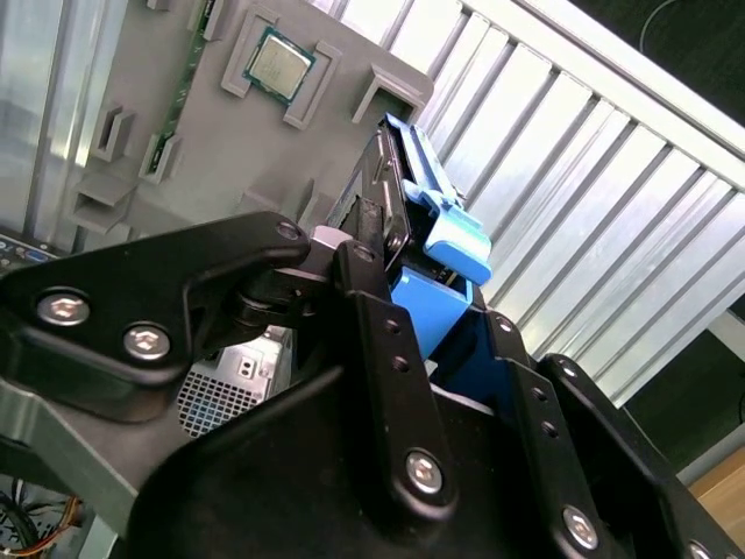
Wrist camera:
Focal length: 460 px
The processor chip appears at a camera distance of 313 mm.
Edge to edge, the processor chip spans 36 mm.
